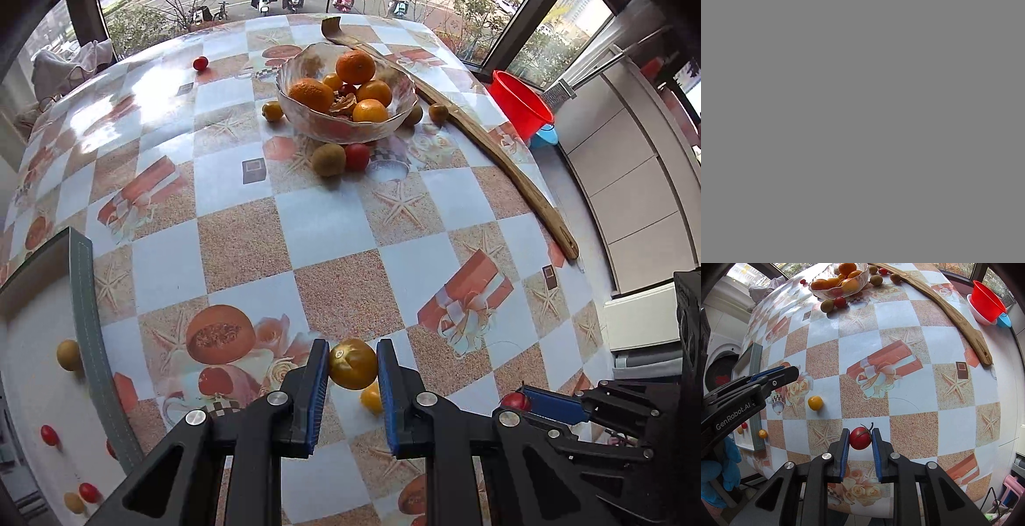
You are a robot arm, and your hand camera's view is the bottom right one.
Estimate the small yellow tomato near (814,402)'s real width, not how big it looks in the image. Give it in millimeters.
I'd say 24 mm.
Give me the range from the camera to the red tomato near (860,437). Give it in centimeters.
It's roughly 11.1 cm from the lens.
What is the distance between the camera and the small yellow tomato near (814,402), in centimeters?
Roughly 17.1 cm.
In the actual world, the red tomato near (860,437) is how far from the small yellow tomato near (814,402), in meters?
Roughly 0.093 m in a straight line.
